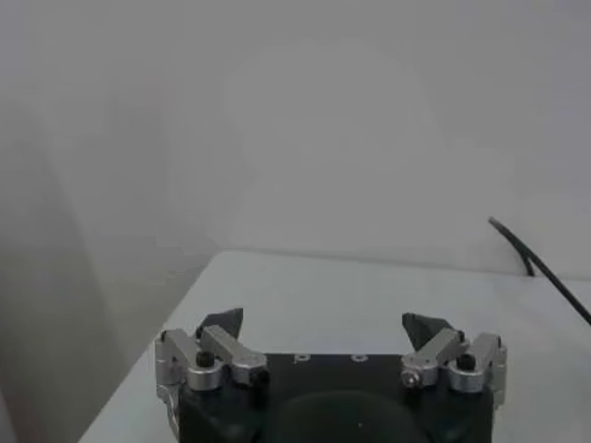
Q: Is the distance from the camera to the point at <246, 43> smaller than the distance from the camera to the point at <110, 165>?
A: yep
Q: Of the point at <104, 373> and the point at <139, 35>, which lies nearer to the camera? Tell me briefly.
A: The point at <139, 35>, it seems.
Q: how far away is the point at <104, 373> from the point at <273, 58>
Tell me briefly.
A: That's roughly 0.598 m.
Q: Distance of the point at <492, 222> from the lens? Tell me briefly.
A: I'd say 0.523 m.
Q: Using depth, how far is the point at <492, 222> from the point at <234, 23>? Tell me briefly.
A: Close to 0.415 m.
